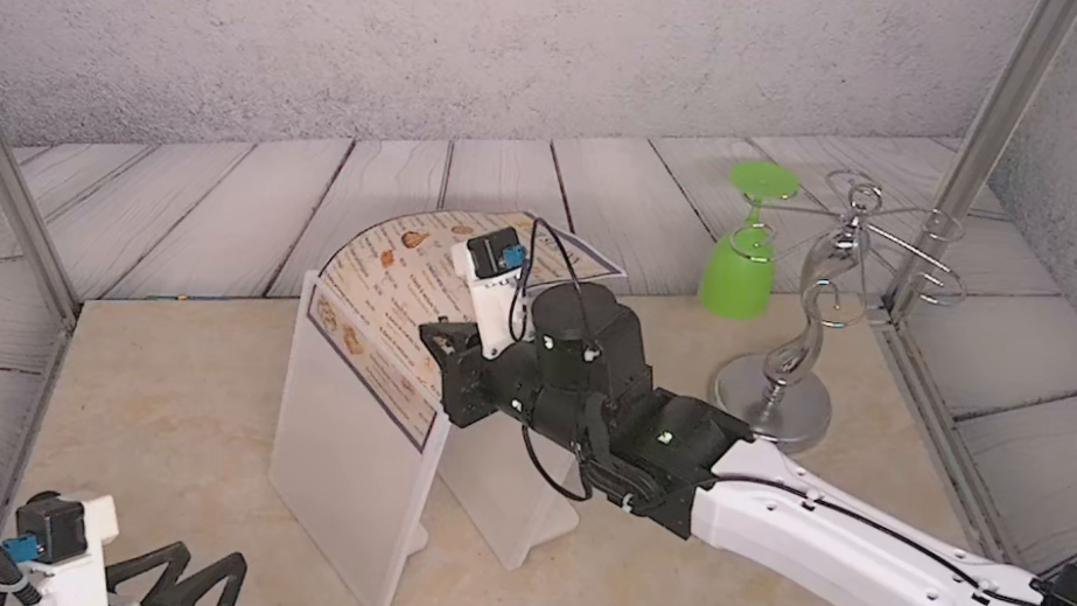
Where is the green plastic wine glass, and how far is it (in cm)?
(738, 267), 102.9 cm
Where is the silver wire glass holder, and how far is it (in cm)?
(890, 258), 91.3 cm
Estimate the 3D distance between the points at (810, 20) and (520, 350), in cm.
58.9
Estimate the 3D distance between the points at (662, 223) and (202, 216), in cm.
61.1
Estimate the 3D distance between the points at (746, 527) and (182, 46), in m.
0.802
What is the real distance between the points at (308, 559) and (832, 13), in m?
0.829
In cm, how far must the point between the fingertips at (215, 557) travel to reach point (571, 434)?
26.1
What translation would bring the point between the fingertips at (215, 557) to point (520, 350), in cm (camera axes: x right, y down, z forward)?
21.7, -14.5, 5.1
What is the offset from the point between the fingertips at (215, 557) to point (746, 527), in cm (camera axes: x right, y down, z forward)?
34.0, -3.6, -8.2
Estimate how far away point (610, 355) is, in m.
0.551
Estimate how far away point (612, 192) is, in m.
1.137
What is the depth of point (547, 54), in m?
0.999
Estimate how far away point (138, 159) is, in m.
1.099
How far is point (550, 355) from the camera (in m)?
0.577
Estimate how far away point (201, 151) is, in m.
1.091
